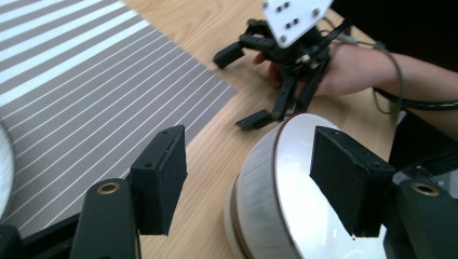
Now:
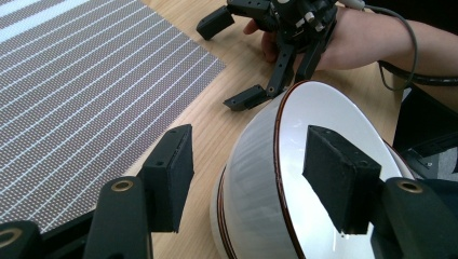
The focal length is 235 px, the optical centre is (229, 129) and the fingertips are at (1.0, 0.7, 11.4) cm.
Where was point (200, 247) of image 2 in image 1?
[214, 246]
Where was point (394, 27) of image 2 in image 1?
[382, 60]
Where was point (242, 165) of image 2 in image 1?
[251, 175]
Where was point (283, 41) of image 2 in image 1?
[286, 73]
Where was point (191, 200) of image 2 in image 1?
[207, 205]
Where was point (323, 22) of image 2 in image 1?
[318, 59]
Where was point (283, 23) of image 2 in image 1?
[285, 59]
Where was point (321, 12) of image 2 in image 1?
[315, 53]
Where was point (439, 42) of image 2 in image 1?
[422, 73]
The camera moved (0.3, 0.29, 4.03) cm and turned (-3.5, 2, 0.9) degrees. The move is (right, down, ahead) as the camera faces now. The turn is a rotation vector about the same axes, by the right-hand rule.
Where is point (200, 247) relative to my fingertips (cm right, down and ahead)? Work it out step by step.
Same point in image 1: (214, 246)
Lens distortion: small
With the camera's turn undone = (214, 246) rotated by (3.5, -2, -0.9) degrees = (208, 229)
Disparity in y = 229 - 247 = -18 px
Pixels from centre = 229 - 129 = 100 px
Depth = (focal length * move down - pixels from centre * move ahead) / disparity = (235 * 0.29 - 100 * 4.03) / (-18) = (68.15 - 403) / (-18) = -334.85 / (-18) = 18.6 cm
Right of the camera = (x - centre x) * depth / focal length = (200 - 229) * 18.6 / 235 = -2.3 cm
Down from the camera = (y - centre y) * depth / focal length = (247 - 129) * 18.6 / 235 = 9.3 cm
Offset = (right, down, depth) - fingertips = (-2.3, 9.3, 18.6) - (1.0, 0.7, 11.4) = (-3.3, 8.6, 7.2) cm
Between the fingers? no
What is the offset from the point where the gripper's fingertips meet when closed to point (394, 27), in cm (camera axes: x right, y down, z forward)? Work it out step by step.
Same point in image 1: (382, 60)
Lens distortion: small
With the camera's turn undone = (382, 60) rotated by (3.5, -2, -0.9) degrees = (372, 43)
Disparity in x = 372 - 394 = -22 px
Pixels from centre = 372 - 229 = 143 px
Depth = (focal length * move right - pixels from centre * move ahead) / disparity = (235 * 0.3 - 143 * 4.03) / (-22) = (70.5 - 576.29) / (-22) = -505.79 / (-22) = 23.0 cm
Right of the camera ~ 16.4 cm
Down from the camera ~ -10.1 cm
Offset = (right, down, depth) - fingertips = (16.4, -10.1, 23.0) - (1.0, 0.7, 11.4) = (15.4, -10.8, 11.6) cm
Between the fingers? no
